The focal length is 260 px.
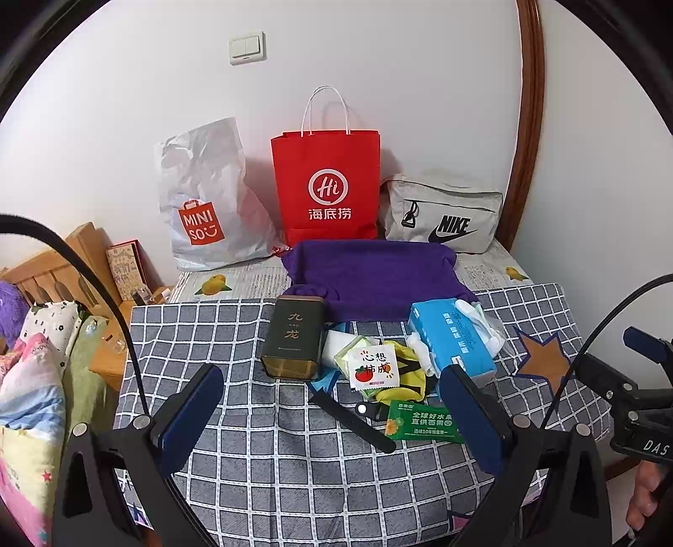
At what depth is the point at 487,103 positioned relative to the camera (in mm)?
493

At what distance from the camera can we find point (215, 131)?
1.207ft

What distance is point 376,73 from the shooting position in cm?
46.0

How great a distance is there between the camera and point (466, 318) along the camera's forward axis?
0.371 m

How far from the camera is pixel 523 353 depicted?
373mm

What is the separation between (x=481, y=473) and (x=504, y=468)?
0.302 metres

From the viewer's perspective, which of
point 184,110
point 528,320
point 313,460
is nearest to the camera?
point 313,460

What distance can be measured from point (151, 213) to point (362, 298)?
2.276 ft

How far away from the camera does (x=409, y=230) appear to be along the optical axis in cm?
57.7

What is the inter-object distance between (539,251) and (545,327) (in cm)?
35.6

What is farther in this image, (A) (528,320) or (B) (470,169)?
(B) (470,169)

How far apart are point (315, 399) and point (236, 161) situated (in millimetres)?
445

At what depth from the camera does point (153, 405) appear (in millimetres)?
307

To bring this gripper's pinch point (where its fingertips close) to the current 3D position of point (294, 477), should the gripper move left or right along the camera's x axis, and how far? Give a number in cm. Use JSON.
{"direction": "left", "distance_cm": 4.6}

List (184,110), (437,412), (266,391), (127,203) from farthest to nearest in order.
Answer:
1. (127,203)
2. (184,110)
3. (266,391)
4. (437,412)

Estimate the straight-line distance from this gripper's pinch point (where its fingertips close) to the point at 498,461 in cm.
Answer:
9.4

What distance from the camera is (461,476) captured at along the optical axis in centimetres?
24.1

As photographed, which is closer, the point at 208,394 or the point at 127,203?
the point at 208,394

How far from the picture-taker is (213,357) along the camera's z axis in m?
0.392

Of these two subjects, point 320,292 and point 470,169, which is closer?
point 320,292

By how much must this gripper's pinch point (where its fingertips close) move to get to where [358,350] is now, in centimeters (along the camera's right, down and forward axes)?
(3.5, 4.4, 21.0)

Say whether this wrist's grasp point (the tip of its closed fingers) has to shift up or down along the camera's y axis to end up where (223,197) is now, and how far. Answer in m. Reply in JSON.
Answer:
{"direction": "up", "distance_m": 0.219}

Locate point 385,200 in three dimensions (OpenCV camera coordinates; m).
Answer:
(0.133, -0.228, 0.602)

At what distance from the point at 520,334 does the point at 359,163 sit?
48.0cm

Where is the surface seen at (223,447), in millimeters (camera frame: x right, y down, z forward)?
(-145, 208, 281)

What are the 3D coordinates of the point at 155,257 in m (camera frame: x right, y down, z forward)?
(-0.613, -0.122, 0.742)

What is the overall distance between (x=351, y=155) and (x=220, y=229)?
1.016ft
